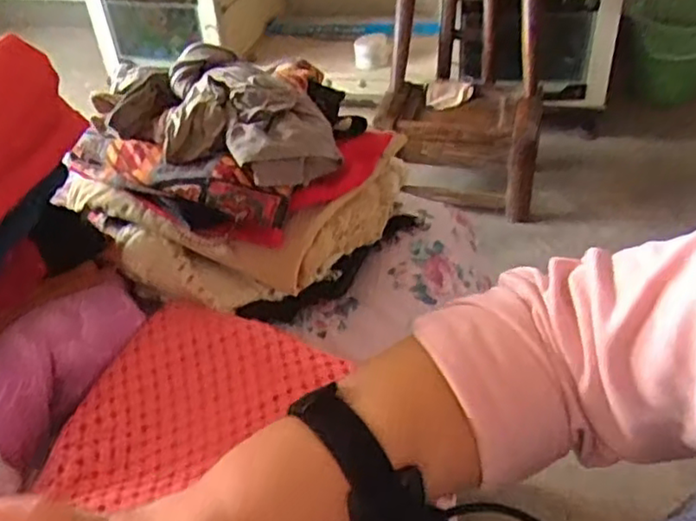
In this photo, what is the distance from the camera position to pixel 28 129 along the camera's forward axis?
1.479ft

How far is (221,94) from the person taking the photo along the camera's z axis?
564mm

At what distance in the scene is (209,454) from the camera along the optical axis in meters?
0.459

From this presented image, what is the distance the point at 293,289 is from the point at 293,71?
0.221 meters

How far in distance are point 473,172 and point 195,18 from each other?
0.904m

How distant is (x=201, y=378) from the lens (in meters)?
0.511

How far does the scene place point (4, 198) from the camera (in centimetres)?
44.1

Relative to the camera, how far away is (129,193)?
1.936 feet

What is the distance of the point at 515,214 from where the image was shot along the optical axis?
1.489 metres

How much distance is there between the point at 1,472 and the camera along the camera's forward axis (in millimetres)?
461

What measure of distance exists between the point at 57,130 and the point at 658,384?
0.413 metres

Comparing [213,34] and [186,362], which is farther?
[213,34]

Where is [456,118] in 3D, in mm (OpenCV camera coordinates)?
(235, -306, 1458)

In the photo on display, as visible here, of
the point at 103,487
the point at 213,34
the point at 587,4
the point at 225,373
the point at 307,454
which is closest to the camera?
the point at 307,454

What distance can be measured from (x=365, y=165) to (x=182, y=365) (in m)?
0.225

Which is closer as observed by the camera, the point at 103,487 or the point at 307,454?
the point at 307,454

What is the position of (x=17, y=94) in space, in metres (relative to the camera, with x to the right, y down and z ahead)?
(-0.212, -0.106, 0.431)

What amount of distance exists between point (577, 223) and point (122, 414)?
107.9 cm

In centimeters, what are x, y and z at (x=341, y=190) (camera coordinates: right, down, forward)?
(-0.6, -5.9, 56.6)

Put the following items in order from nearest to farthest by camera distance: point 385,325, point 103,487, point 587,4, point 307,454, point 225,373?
point 307,454
point 103,487
point 225,373
point 385,325
point 587,4

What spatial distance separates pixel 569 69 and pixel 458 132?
0.561 meters

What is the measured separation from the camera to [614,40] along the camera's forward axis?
5.512 feet

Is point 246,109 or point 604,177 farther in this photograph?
point 604,177
